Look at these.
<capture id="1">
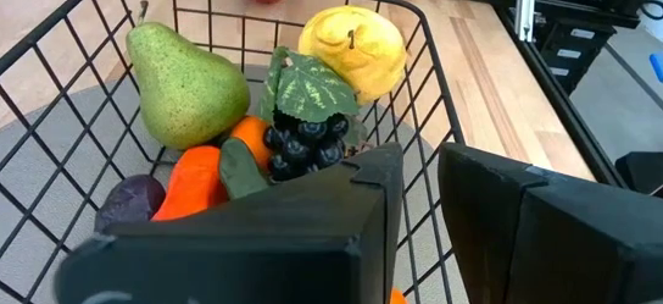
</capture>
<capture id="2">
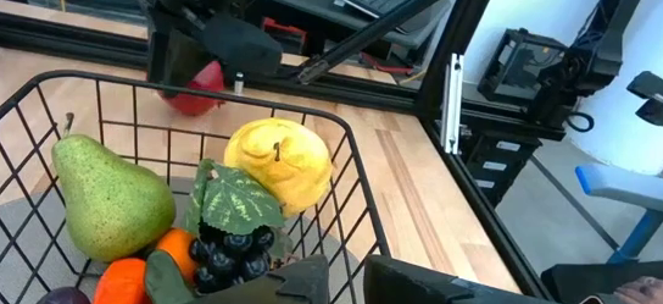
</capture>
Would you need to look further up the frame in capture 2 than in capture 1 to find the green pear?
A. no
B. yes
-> A.
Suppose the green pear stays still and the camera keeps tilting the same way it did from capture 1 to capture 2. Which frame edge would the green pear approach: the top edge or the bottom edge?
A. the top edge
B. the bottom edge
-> B.
